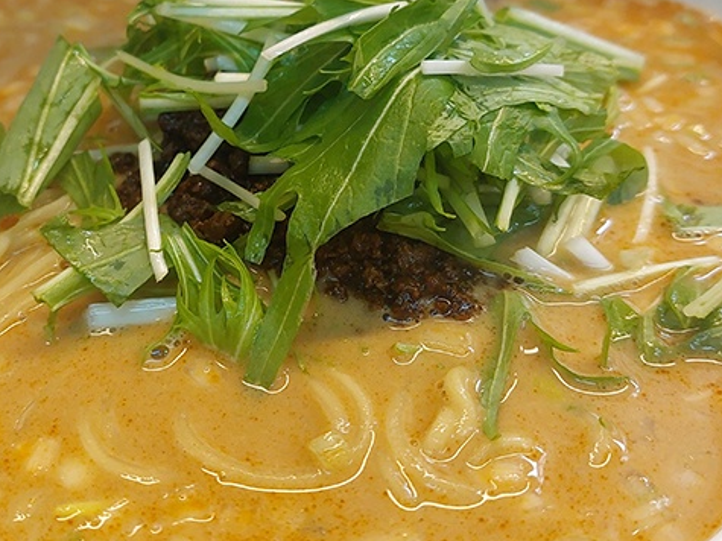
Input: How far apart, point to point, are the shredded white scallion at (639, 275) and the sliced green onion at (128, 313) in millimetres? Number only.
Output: 72
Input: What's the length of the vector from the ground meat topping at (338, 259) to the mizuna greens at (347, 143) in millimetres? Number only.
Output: 17
